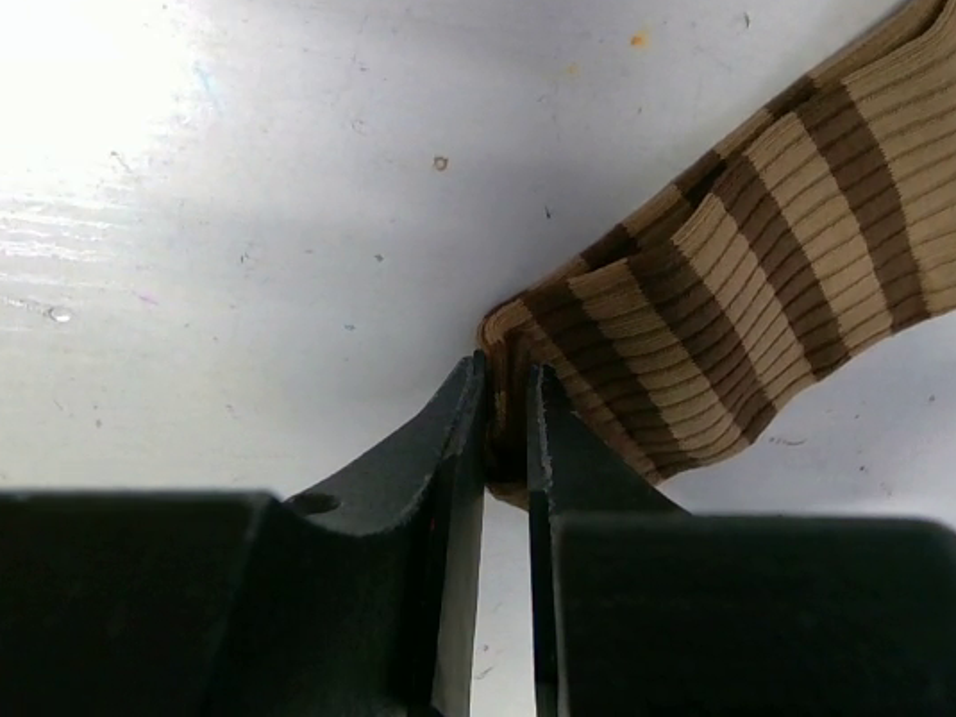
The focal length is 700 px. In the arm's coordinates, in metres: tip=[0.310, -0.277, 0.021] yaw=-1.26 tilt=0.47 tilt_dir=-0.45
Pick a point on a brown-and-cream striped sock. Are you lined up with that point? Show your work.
Brown-and-cream striped sock: pixel (810, 270)
Going straight down, the gripper lands at: (500, 353)
Error right in the image: about 0.074 m
Error up in the image: about 0.012 m
Image right, in the arm's axes = (cos(yaw), sin(yaw)) = (cos(-1.26), sin(-1.26)) = (0.306, -0.952)
Image up, in the arm's axes = (-sin(yaw), cos(yaw)) = (0.952, 0.306)
Move = error right * image right + error up * image up = 0.074 * (0.306, -0.952) + 0.012 * (0.952, 0.306) = (0.034, -0.067) m
New position = tip + move = (0.310, -0.277) + (0.034, -0.067) = (0.344, -0.344) m
Distance to move = sqrt(0.034^2 + (-0.067)^2) = 0.075 m
Lined up (within 0.02 m)? 0.075 >= 0.02, so no
